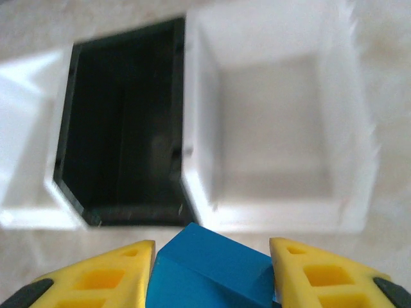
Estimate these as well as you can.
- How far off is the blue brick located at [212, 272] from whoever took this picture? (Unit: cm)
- Estimated at 7.6 cm.
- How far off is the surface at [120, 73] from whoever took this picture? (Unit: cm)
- Estimated at 28.5 cm.
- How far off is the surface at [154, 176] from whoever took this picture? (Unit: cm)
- Estimated at 27.2 cm.
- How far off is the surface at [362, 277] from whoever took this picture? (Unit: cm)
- Estimated at 6.5 cm.
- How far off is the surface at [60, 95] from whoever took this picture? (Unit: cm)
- Estimated at 23.8 cm.
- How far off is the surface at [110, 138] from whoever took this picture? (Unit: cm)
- Estimated at 28.2 cm.
